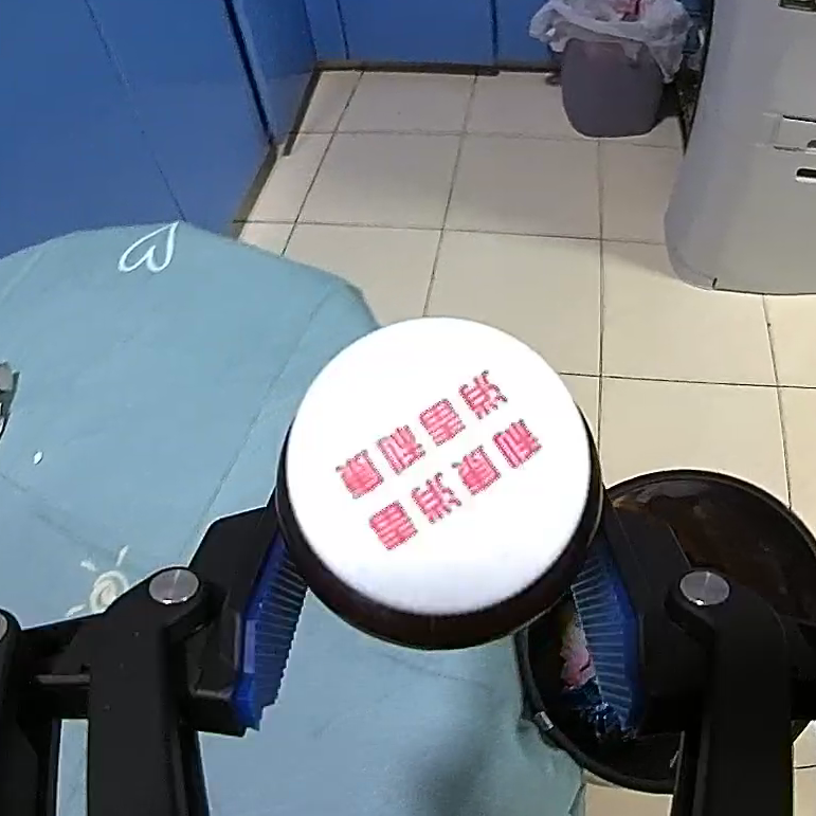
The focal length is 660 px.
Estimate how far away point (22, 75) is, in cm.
63.4
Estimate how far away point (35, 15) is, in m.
0.63
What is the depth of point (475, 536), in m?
0.08
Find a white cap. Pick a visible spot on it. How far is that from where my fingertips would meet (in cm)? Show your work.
Where the fingertips would meet: pixel (439, 482), depth ≈ 13.1 cm
White cap: pixel (438, 459), depth ≈ 8.5 cm
Ahead = object depth - fingertip depth = 8.5 - 13.1 = -4.6 cm
Right of the fingertips ≈ 0.0 cm
Down from the fingertips ≈ -1.5 cm
Total distance = √(ahead² + right² + down²) = √((-4.6)² + 0.0² + (-1.5)²) = 4.8 cm
